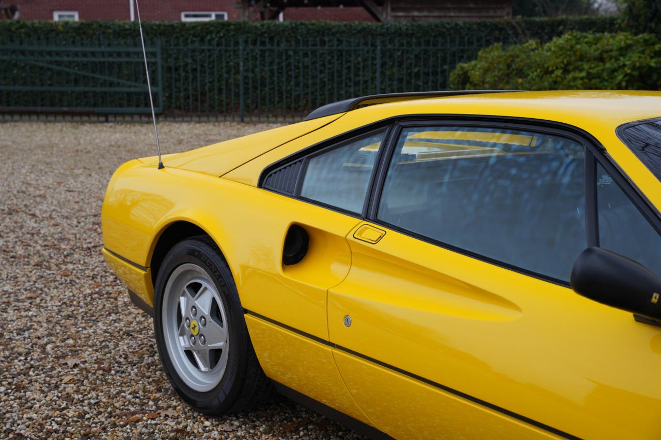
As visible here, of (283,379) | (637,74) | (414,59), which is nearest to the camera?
(283,379)

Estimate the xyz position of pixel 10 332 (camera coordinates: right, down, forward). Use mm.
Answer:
(-1884, 662, 3977)

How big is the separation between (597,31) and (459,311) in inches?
728

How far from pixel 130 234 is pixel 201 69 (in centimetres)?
1438

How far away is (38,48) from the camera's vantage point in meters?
15.8

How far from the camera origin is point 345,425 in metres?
2.41

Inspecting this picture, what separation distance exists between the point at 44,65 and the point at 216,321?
49.6ft

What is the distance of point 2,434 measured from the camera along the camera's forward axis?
2.88 metres

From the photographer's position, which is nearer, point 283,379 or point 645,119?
point 645,119

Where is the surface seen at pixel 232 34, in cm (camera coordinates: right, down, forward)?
(-246, -465, 1692)

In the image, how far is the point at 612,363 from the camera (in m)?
1.57

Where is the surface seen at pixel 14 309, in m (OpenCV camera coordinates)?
(-2.04, 0.58, 4.36)

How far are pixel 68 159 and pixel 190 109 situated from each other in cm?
501

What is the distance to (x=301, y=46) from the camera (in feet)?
51.9

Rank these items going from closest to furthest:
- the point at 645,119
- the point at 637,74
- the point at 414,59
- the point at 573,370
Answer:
the point at 573,370 < the point at 645,119 < the point at 637,74 < the point at 414,59

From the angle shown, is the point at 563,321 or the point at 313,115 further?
the point at 313,115

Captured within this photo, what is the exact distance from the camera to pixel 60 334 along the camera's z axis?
3.98 metres

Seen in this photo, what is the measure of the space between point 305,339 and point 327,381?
17cm

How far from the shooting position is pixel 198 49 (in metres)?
15.5

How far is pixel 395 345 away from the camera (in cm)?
200

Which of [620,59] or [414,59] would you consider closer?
[620,59]

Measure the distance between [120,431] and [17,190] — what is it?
6474 millimetres

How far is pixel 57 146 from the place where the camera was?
12.5 metres
